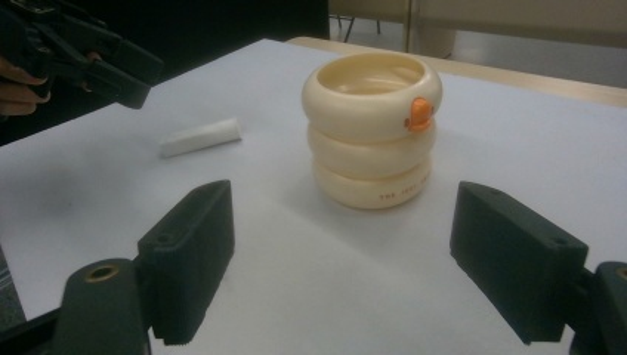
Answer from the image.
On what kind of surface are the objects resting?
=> The objects are resting on a pale, flat tabletop.
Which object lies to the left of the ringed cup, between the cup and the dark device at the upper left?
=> A short white cylindrical stick
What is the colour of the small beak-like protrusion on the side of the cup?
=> Orange
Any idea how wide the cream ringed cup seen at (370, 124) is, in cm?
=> 9.3
